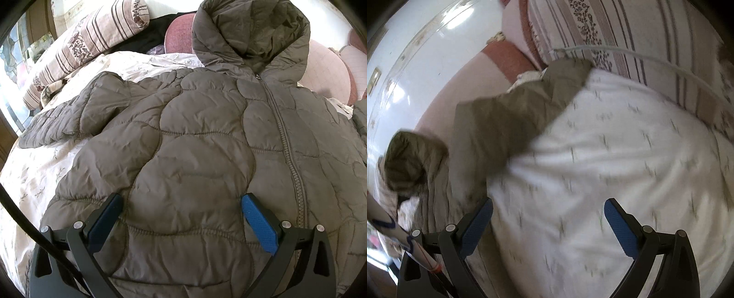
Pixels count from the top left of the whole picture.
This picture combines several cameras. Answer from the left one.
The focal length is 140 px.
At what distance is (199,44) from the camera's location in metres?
0.24

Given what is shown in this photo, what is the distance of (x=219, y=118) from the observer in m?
0.16

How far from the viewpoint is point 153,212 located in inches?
3.67

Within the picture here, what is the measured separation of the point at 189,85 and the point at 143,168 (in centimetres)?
16.3

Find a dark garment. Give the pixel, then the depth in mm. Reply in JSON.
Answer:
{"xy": [147, 39], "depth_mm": 387}

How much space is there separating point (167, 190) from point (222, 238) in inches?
2.10

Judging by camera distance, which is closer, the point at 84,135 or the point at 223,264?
the point at 223,264

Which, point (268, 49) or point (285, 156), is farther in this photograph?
point (268, 49)

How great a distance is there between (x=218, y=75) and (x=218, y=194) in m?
0.23

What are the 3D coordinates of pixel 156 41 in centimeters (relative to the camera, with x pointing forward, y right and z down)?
(39.6, -9.7, -41.3)

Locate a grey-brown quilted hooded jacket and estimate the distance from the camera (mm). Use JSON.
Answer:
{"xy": [202, 146], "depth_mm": 129}

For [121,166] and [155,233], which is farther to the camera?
[121,166]

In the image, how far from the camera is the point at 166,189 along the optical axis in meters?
0.10

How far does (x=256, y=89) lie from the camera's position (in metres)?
0.21

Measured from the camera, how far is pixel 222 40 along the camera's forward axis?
21.2 centimetres

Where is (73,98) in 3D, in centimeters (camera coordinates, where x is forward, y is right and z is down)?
(25.6, -27.4, -13.6)

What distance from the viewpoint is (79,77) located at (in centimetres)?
36.1

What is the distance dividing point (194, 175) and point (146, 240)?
60 millimetres

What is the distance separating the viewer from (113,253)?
0.07m
